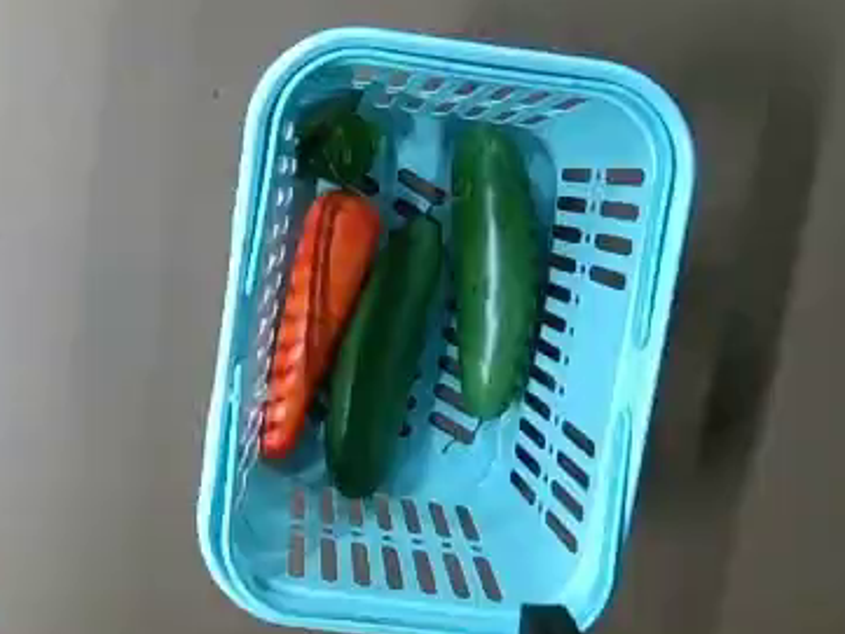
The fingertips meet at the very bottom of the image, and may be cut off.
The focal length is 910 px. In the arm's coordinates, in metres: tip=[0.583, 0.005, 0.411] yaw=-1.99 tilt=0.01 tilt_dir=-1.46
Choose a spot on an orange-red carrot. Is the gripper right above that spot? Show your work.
Orange-red carrot: at (312, 312)
Where the gripper would land: (290, 316)
Offset right in the picture ≈ 0.013 m
Offset up in the picture ≈ 0.003 m
Picture right, in the arm's axes = (cos(yaw), sin(yaw)) = (cos(-1.99), sin(-1.99)) = (-0.407, -0.913)
Picture up, in the arm's axes = (-sin(yaw), cos(yaw)) = (0.913, -0.407)
Move = offset right × picture right + offset up × picture up = 0.013 × (-0.407, -0.913) + 0.003 × (0.913, -0.407) = (-0.003, -0.013) m
New position = tip + move = (0.583, 0.005) + (-0.003, -0.013) = (0.580, -0.008) m
Distance to move = √((-0.003)² + (-0.013)²) = 0.013 m
Lined up (within 0.02 m)? 0.013 < 0.02, so yes
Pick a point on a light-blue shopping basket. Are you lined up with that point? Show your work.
Light-blue shopping basket: at (396, 557)
Where the gripper would land: (290, 316)
Offset right in the picture ≈ 0.056 m
Offset up in the picture ≈ -0.124 m
Picture right, in the arm's axes = (cos(yaw), sin(yaw)) = (cos(-1.99), sin(-1.99)) = (-0.407, -0.913)
Picture up, in the arm's axes = (-sin(yaw), cos(yaw)) = (0.913, -0.407)
Move = offset right × picture right + offset up × picture up = 0.056 × (-0.407, -0.913) + (-0.124) × (0.913, -0.407) = (-0.136, -0.001) m
New position = tip + move = (0.583, 0.005) + (-0.136, -0.001) = (0.447, 0.004) m
Distance to move = √((-0.136)² + (-0.001)²) = 0.136 m
Lined up (within 0.02 m)? 0.136 ≥ 0.02, so no
